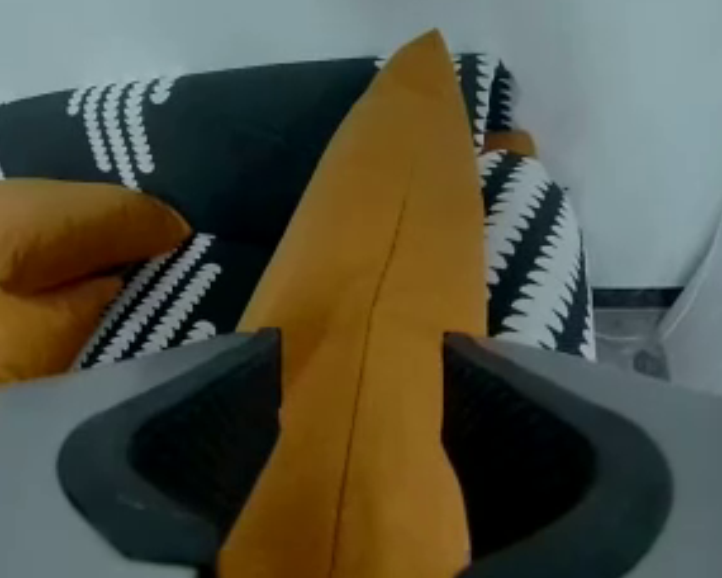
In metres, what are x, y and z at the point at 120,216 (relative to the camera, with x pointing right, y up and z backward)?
(-0.435, 0.105, -0.622)

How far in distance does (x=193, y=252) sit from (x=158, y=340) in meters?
0.194

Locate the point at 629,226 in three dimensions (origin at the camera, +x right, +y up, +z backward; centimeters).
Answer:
(47.4, 7.9, -60.0)

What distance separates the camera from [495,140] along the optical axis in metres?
0.465

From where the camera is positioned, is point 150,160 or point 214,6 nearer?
point 214,6

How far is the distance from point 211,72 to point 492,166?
0.473 metres

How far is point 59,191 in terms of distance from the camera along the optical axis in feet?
1.844

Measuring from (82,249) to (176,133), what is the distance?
0.829 feet

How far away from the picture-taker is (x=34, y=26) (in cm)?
52.6

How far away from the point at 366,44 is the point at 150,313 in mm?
575

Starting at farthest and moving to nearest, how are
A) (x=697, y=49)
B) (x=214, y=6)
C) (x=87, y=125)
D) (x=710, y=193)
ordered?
(x=87, y=125) → (x=710, y=193) → (x=214, y=6) → (x=697, y=49)

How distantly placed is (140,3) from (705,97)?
89.9cm

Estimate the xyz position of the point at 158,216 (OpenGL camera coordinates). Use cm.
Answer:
(-39.6, 12.1, -69.2)

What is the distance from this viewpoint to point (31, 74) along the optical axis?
641 mm

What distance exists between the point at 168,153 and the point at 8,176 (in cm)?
75.6

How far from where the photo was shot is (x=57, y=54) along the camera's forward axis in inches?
22.71

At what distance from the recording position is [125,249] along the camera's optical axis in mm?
641

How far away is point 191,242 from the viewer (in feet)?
2.435

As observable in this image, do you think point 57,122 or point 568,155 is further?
point 57,122

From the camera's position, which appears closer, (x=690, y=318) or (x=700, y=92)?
(x=700, y=92)

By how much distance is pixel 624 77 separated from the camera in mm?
398

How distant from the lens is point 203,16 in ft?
1.485

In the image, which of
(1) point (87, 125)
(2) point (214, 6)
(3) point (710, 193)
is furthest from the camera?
(1) point (87, 125)
